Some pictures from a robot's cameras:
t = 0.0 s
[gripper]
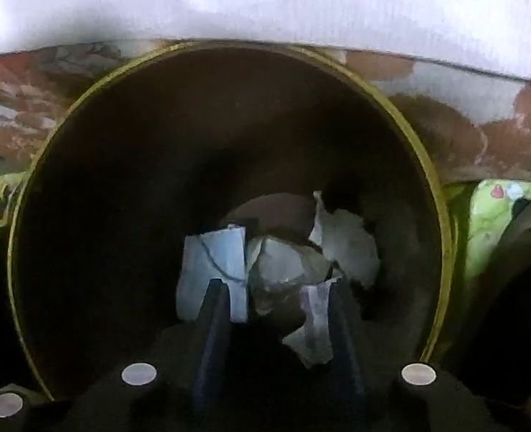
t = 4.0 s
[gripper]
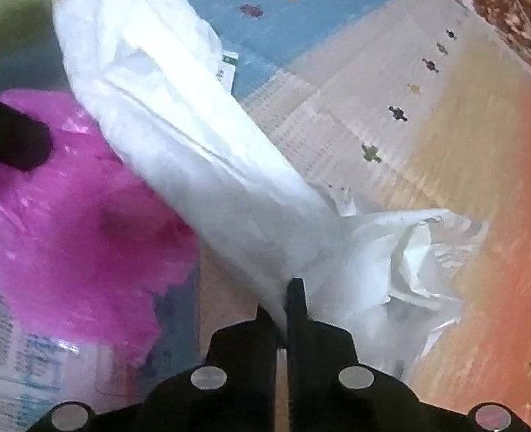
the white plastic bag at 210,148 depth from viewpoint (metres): 0.12
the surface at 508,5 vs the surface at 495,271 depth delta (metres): 0.38
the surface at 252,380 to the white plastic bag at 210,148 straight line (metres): 0.06
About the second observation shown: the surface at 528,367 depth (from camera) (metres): 0.24
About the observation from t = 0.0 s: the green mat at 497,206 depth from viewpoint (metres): 0.43
